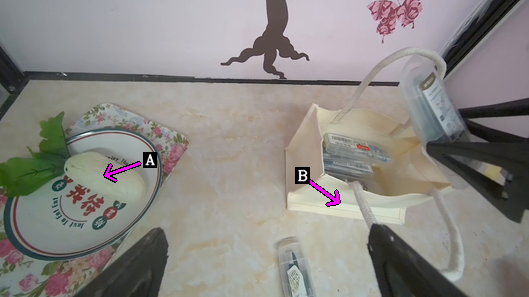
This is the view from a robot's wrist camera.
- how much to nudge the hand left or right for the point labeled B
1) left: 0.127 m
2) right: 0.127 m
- 2)
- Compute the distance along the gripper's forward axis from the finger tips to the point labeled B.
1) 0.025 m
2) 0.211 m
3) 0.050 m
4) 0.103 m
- 2)
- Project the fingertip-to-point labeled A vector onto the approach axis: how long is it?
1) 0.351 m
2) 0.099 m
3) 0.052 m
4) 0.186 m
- 4)
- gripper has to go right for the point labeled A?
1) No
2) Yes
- 1)
